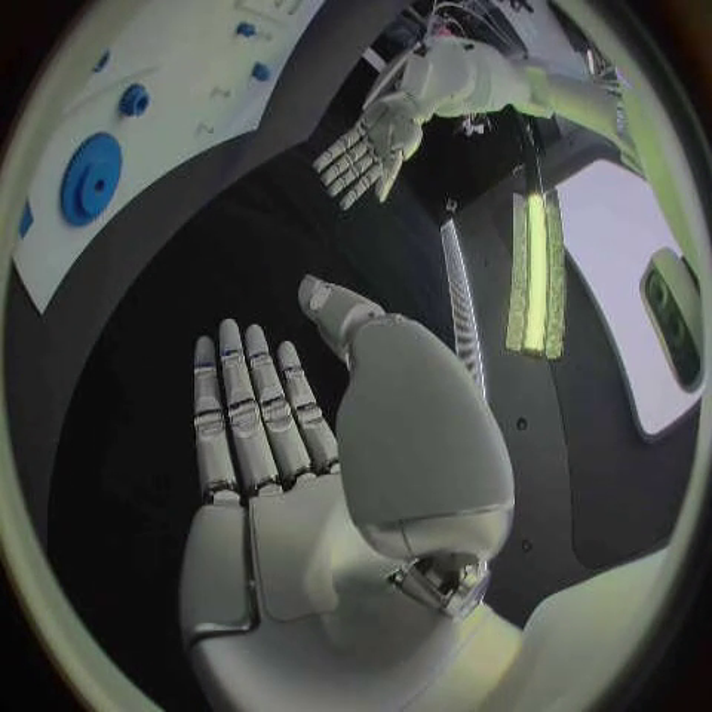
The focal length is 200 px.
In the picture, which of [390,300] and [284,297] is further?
[390,300]

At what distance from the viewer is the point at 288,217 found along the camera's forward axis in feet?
2.795

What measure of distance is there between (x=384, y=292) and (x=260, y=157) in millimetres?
912

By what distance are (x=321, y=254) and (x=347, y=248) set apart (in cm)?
20.7

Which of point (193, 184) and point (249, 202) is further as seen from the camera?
point (249, 202)

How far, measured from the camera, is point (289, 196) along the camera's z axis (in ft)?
2.936

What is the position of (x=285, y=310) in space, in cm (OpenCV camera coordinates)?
(-25.0, -13.8, 72.6)

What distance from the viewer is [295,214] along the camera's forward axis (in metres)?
0.886

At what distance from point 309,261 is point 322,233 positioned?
0.204 meters

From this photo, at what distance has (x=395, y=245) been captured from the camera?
1422 mm

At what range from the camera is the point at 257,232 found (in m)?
0.726

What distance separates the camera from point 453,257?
2162mm

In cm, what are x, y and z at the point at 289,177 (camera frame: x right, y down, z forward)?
(-34.9, -81.4, 93.0)

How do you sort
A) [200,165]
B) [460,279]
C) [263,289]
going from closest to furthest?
[200,165] < [263,289] < [460,279]

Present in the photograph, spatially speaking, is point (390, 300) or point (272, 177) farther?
point (390, 300)

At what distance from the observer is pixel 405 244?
1545 millimetres

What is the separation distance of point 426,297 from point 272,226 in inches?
47.10

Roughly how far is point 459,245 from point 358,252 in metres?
1.900

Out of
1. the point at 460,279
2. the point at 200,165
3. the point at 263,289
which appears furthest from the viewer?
the point at 460,279

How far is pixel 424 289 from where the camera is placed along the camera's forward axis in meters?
1.521

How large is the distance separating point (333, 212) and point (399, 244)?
0.642m

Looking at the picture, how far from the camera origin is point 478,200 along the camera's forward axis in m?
2.203

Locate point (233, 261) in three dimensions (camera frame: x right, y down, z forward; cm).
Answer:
(-43.5, -27.9, 63.1)
